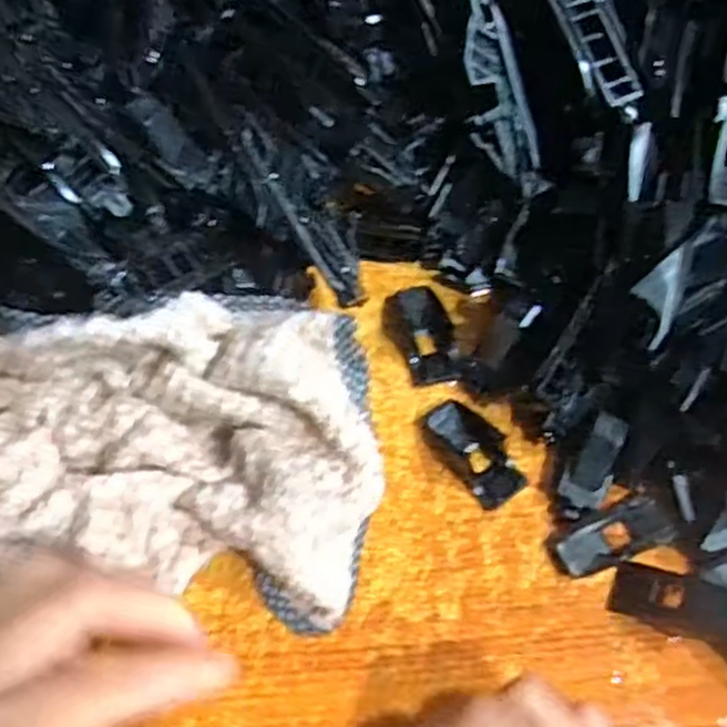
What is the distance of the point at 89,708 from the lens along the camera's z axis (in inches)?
8.05

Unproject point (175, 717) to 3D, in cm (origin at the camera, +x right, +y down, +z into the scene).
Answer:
(-5.9, 11.1, 25.9)

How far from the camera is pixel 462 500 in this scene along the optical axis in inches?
11.54

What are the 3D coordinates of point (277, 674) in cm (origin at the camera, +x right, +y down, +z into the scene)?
(-2.8, 10.0, 26.7)

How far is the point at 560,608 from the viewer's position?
0.913ft

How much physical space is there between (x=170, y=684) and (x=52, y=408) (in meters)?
0.110

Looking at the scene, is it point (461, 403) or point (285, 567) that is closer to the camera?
point (285, 567)

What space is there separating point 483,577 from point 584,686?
0.046 m

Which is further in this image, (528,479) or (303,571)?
(528,479)

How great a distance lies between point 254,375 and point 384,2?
0.487ft

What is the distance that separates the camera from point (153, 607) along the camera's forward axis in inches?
9.09

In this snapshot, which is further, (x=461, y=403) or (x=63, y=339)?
(x=461, y=403)

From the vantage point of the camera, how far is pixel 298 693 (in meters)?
0.264

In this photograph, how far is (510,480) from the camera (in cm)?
29.4

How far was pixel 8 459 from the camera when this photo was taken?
272 mm

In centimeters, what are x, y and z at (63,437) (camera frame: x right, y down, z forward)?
(-10.3, 2.5, 28.0)

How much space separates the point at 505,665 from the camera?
0.270m

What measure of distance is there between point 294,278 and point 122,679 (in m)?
0.148

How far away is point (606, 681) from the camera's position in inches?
10.52

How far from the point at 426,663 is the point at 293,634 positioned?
45 mm

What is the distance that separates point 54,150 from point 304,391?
4.47 inches
